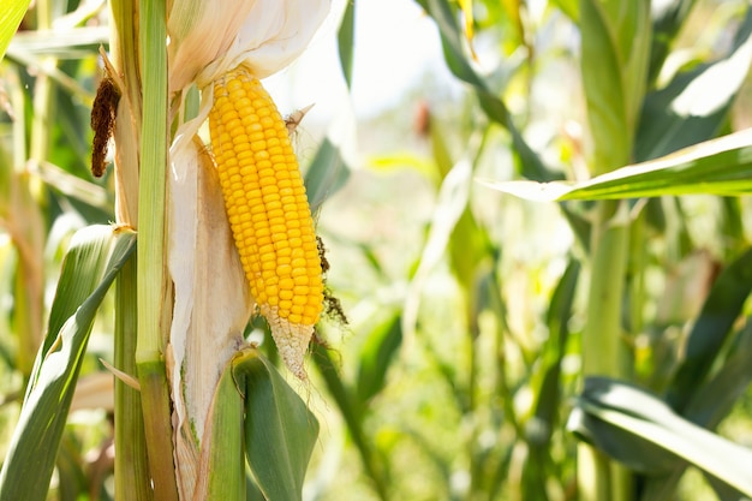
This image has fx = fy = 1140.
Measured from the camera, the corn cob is 70.1 cm away.
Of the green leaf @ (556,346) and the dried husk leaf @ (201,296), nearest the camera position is the dried husk leaf.
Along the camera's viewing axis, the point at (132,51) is 71.1 cm out.
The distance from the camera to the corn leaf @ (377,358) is 126.8 cm.
